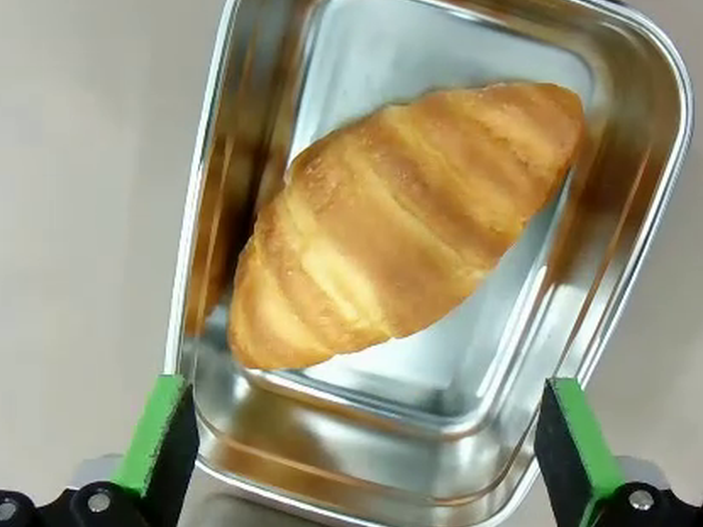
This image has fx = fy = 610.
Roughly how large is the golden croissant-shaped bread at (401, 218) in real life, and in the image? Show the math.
Real size ≈ 12.7 cm
Edges: (233, 300), (581, 132)
Size in pixels = √((581 − 233)² + (300 − 132)²) = 386 px
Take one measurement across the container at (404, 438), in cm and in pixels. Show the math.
Real size ≈ 12.7 cm
Edges: (192, 173), (625, 299)
Size in pixels = √((625 − 192)² + (299 − 173)²) = 451 px
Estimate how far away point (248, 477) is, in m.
0.20
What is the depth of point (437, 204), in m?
0.17
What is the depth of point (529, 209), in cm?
18.1
